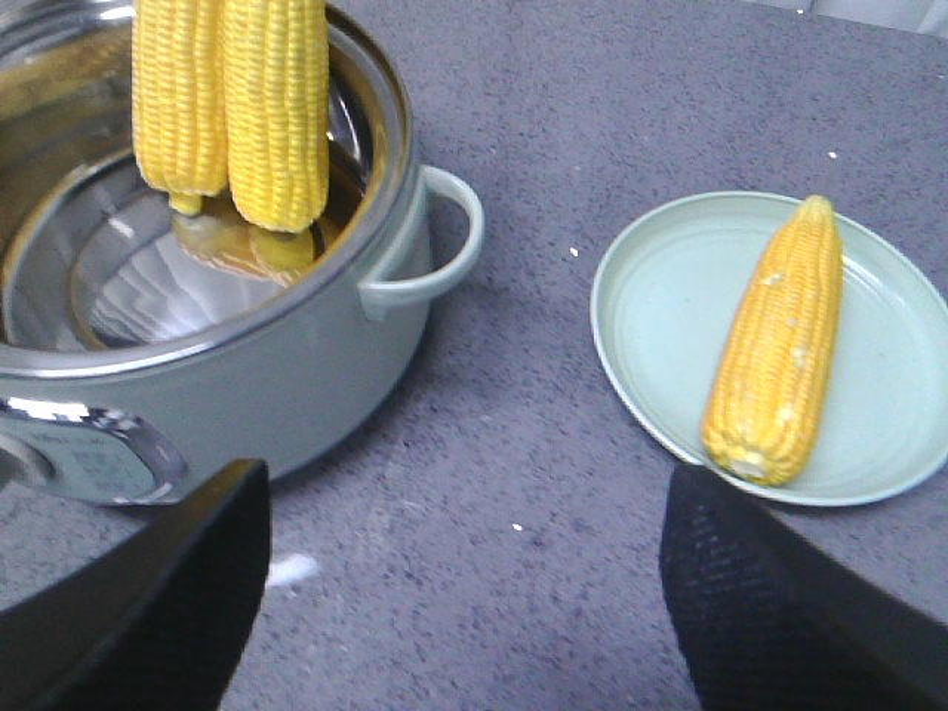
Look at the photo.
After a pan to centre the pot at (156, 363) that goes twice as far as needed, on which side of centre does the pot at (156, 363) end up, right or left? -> right
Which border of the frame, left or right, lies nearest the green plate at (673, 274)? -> right
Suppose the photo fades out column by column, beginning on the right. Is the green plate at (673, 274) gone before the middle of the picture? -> yes
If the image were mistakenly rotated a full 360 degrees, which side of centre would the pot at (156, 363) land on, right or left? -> left
